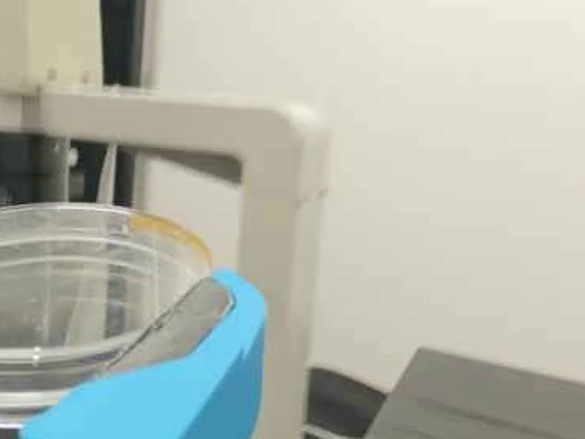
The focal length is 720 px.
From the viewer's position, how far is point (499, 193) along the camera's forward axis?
2.933ft

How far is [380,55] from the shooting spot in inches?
36.17

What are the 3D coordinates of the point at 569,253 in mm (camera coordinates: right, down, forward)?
(322, 40, 876)

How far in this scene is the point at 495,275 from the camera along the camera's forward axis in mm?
908

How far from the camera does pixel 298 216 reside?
0.259 m

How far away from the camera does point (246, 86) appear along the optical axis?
0.980 metres

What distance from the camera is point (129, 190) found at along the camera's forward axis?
3.500ft

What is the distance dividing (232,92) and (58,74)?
27.74 inches

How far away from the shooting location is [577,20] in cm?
84.5

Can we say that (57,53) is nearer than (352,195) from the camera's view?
Yes

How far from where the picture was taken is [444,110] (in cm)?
90.2

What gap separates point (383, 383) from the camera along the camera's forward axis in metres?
0.979

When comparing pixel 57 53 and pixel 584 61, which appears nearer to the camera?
pixel 57 53

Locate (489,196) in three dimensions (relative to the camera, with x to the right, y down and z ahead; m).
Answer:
(0.237, -0.027, 0.898)

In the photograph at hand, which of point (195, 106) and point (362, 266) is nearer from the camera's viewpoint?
point (195, 106)

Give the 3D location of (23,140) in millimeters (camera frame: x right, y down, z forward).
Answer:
(-115, -34, 302)

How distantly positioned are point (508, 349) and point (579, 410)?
1.001ft

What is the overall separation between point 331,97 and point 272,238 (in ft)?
2.311

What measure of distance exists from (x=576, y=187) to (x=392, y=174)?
0.210 m

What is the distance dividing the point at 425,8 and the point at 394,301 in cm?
36.9

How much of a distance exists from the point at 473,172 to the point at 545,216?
0.096 metres
